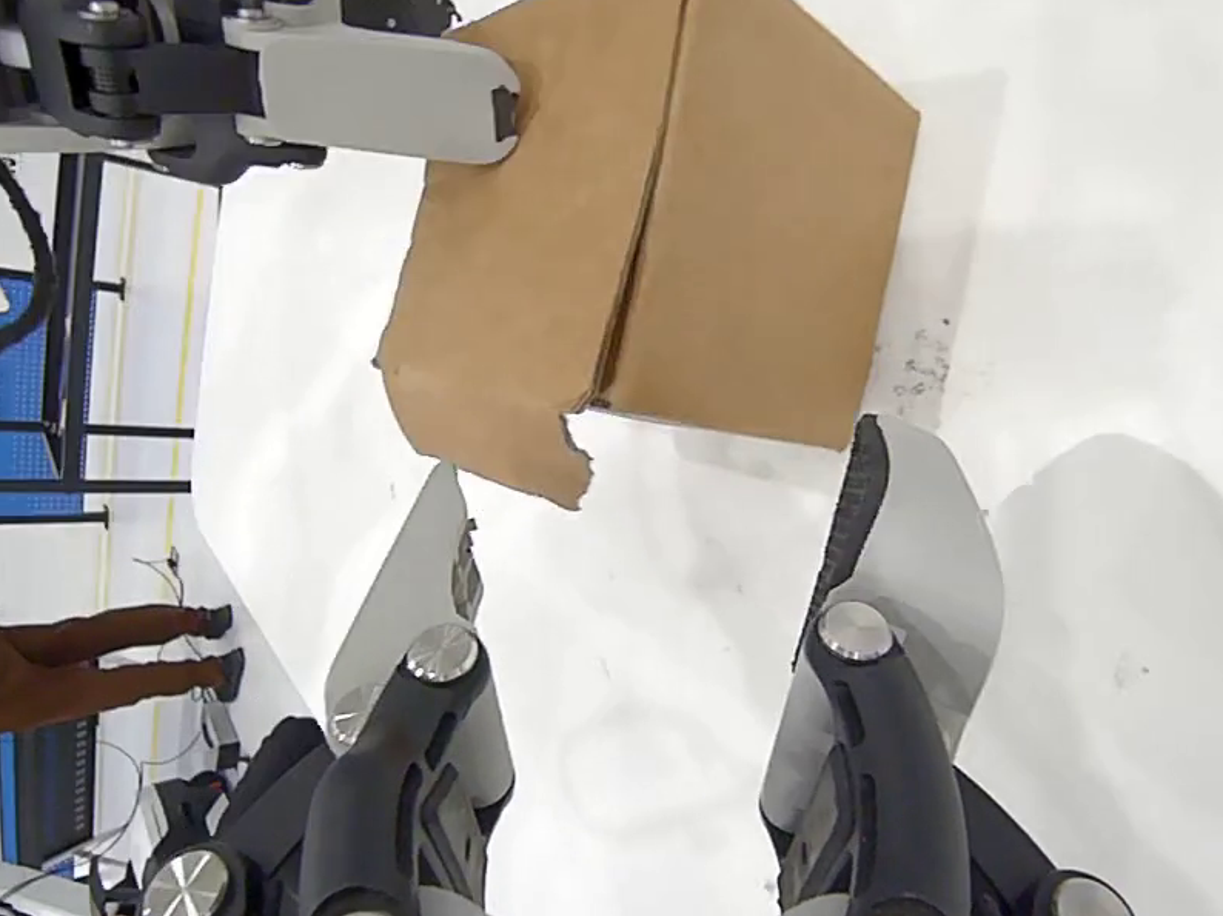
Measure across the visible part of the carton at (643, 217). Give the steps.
True size: about 10.8 cm
Edges: (430, 165), (889, 279)
Size in pixels = sqrt((889 - 430)^2 + (279 - 165)^2) = 473 px
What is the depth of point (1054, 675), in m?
0.145
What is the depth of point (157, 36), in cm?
13.5
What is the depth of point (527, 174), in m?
0.145
